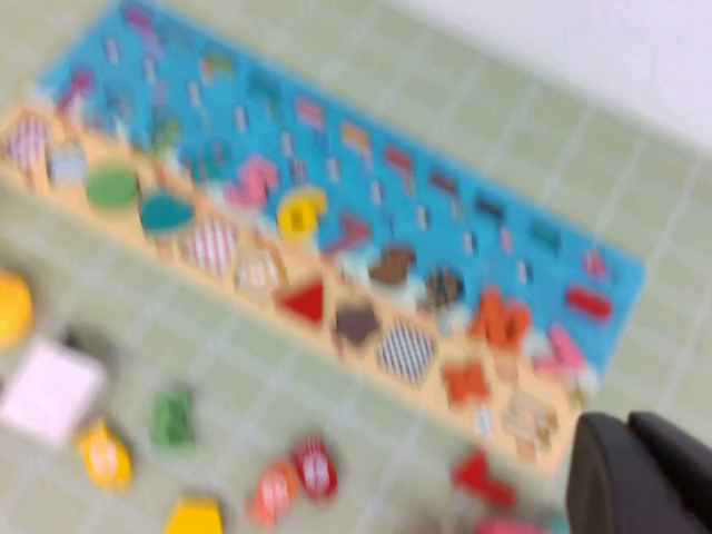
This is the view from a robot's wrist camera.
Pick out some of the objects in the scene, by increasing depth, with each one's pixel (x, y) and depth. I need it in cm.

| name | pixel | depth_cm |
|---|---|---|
| yellow wooden puzzle piece | [107, 460] | 40.5 |
| green wooden puzzle piece | [170, 428] | 41.5 |
| red wooden puzzle piece | [317, 473] | 41.6 |
| red wooden puzzle piece | [473, 475] | 43.3 |
| orange wooden puzzle piece | [466, 382] | 44.9 |
| checkered pentagon puzzle piece | [407, 353] | 45.2 |
| red wooden puzzle piece | [307, 300] | 45.9 |
| checkered pentagon puzzle piece | [211, 247] | 46.4 |
| pink wooden puzzle piece | [566, 358] | 46.4 |
| green wooden puzzle piece | [108, 185] | 46.5 |
| orange wooden puzzle piece | [504, 325] | 46.6 |
| teal oval puzzle piece | [161, 213] | 46.7 |
| yellow wooden puzzle piece | [298, 215] | 47.8 |
| pink wooden puzzle piece | [258, 177] | 48.3 |
| blue wooden puzzle board | [219, 105] | 49.6 |

